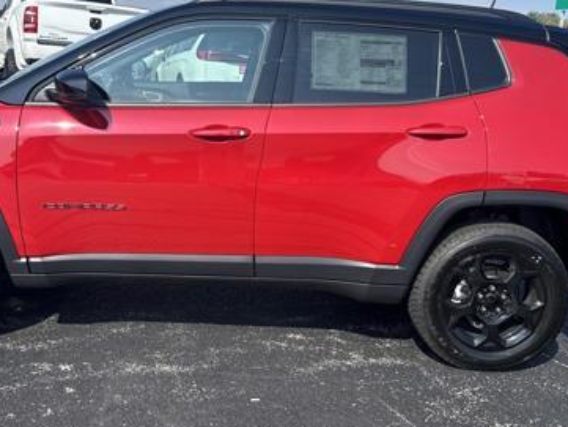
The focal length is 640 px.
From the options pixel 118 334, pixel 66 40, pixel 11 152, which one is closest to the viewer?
pixel 11 152

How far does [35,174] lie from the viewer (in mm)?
3009

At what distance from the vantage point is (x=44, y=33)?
8974mm

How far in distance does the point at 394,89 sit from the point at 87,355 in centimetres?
207

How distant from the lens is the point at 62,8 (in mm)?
9015

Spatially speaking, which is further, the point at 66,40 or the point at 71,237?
the point at 66,40

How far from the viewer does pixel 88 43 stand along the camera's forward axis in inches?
123

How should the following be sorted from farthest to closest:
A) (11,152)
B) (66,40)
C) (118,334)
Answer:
(66,40) → (118,334) → (11,152)

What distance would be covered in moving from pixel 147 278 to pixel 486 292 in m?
1.74

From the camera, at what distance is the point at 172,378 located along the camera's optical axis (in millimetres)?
3137

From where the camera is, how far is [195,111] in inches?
120

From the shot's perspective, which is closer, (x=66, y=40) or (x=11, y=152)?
(x=11, y=152)

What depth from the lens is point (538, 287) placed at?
3.39 meters

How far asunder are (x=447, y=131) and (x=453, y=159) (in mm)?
139

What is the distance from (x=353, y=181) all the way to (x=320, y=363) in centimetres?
98

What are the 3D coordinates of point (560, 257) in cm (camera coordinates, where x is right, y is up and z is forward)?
(147, -23, 357)

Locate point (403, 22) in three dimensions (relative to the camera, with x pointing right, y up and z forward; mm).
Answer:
(599, 961, 3227)

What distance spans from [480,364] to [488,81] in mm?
1449

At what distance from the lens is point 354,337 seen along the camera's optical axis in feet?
12.3

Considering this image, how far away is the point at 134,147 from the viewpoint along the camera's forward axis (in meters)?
3.00

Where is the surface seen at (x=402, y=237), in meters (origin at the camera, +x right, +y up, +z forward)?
(0.58, -0.11, 3.22)

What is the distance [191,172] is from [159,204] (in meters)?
0.22

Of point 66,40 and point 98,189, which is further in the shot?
point 66,40
